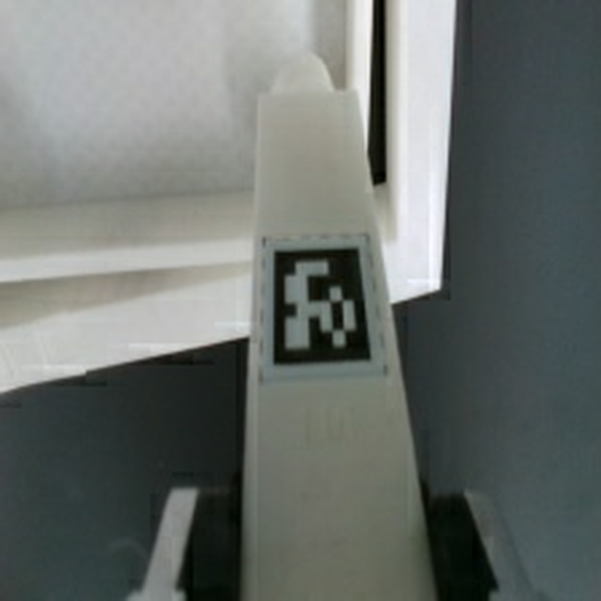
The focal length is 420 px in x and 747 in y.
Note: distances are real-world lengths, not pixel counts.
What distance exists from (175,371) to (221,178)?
3.12 inches

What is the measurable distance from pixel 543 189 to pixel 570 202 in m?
0.02

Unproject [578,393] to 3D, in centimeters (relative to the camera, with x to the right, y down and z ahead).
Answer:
(16.9, 3.4, 26.3)

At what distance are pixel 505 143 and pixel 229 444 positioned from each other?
0.18m

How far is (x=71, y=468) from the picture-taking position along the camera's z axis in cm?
27.2

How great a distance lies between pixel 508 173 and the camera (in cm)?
20.9

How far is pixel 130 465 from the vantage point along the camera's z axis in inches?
10.74

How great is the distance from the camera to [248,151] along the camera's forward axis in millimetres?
199

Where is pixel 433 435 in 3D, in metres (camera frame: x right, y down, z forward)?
(0.082, 0.051, 0.272)

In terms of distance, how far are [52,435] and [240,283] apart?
0.15 meters

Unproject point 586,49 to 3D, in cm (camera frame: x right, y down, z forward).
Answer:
(12.6, -6.2, 18.9)

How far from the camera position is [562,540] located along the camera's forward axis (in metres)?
0.32

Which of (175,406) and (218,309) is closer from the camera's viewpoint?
(218,309)

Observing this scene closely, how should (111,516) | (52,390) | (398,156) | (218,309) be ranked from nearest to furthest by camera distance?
(398,156)
(218,309)
(52,390)
(111,516)

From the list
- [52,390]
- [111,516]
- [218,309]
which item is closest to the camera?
[218,309]

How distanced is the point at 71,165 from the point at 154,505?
14.4 centimetres

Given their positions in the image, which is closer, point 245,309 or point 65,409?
point 245,309

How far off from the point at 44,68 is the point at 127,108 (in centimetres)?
3.5

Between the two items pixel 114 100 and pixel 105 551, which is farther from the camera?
pixel 105 551

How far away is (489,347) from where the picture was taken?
9.74 inches

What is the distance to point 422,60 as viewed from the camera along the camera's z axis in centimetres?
15.9

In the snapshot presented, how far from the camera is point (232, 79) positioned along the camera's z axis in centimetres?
18.8

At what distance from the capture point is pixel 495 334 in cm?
24.4
